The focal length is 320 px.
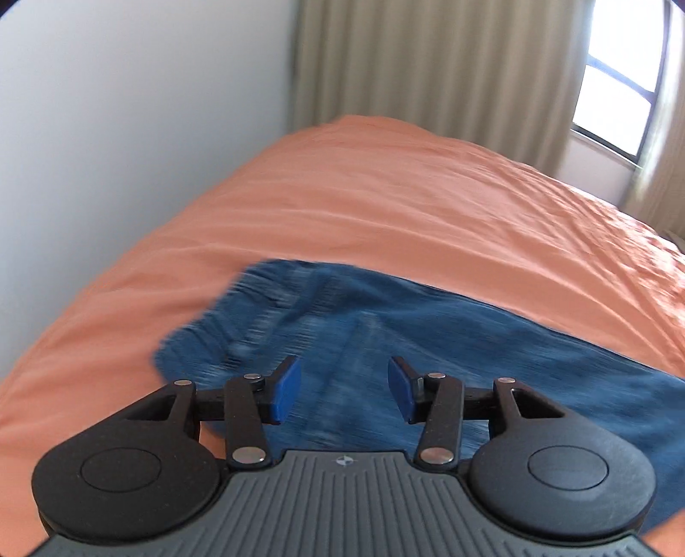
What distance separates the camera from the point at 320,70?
1.331 m

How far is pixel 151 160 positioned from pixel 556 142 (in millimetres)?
1673

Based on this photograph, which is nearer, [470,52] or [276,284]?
[276,284]

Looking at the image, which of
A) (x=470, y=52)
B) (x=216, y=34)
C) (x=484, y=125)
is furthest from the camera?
(x=484, y=125)

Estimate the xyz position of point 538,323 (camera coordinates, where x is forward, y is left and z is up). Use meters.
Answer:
(0.333, -0.236, -0.047)

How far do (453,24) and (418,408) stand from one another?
5.131 ft

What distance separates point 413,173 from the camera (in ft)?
1.940

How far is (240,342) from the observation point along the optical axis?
23.7 centimetres

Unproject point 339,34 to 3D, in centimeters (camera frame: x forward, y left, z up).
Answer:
(118.9, 1.7, 120.6)

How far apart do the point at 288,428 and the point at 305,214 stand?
0.300m

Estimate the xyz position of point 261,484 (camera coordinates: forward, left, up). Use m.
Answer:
(0.051, 0.016, -0.038)

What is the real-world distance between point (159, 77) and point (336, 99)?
975 mm

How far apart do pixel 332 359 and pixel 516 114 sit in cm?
151.6

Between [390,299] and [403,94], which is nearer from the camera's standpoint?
[390,299]

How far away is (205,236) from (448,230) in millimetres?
332

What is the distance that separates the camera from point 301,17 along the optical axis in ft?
3.750

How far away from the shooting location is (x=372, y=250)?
382 millimetres

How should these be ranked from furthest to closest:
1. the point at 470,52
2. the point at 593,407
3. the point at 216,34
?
the point at 470,52 → the point at 216,34 → the point at 593,407

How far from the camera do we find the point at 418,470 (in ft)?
0.182

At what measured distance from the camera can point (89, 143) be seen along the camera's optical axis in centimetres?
50.3

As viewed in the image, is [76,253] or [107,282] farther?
[76,253]

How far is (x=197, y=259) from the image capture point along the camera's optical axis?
1.075 ft

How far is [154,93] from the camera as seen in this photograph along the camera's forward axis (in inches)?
25.19
